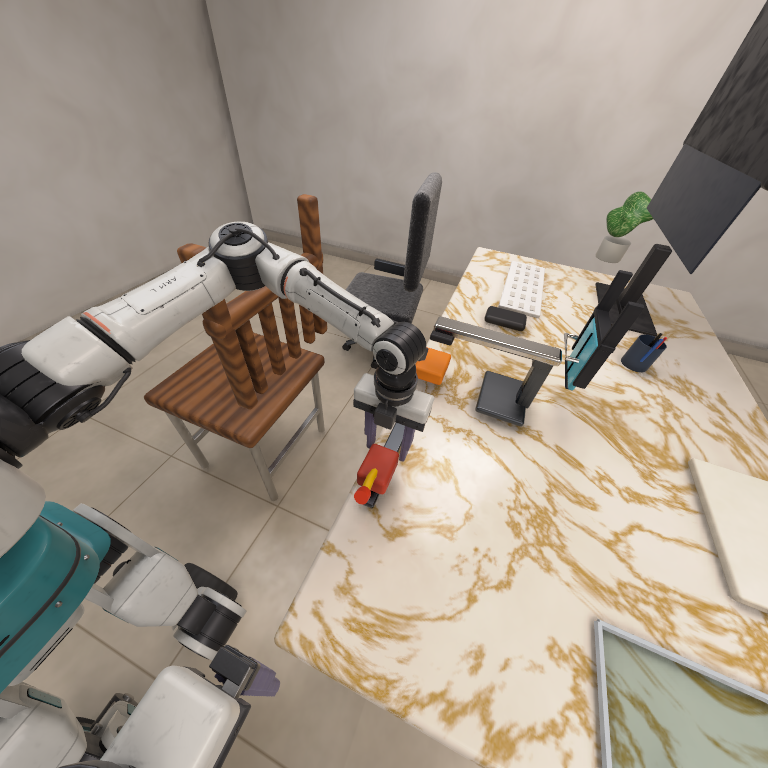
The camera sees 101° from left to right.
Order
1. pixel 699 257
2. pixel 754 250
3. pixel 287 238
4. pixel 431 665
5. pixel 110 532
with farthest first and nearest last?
pixel 287 238 > pixel 754 250 > pixel 699 257 > pixel 110 532 > pixel 431 665

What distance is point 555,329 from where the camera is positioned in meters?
1.110

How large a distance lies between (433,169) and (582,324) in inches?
76.27

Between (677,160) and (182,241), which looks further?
(182,241)

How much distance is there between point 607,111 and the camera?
6.185ft

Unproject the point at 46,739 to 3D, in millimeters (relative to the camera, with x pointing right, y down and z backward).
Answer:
(-559, 589, -524)

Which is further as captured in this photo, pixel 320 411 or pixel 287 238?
pixel 287 238

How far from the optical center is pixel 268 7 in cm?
217.5

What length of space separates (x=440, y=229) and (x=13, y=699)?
119.12 inches

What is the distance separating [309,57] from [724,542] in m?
3.335

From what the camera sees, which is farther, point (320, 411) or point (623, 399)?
point (320, 411)

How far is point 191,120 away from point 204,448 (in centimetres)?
271.8

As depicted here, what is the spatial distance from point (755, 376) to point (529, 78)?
2519 mm

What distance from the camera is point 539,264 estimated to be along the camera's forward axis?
58.81 inches

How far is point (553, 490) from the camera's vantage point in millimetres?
673

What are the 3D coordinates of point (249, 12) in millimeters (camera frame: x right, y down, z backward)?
(-949, -2621, -2232)

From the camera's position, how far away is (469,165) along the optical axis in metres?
2.313

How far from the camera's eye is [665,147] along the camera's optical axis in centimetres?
188.9

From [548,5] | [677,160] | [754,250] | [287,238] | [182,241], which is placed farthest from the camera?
[287,238]

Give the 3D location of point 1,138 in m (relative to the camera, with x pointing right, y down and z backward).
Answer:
(-2.037, -1.307, -1.684)

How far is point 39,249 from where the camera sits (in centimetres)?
195.6

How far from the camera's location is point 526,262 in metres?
1.500

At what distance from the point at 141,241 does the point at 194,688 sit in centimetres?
320.0
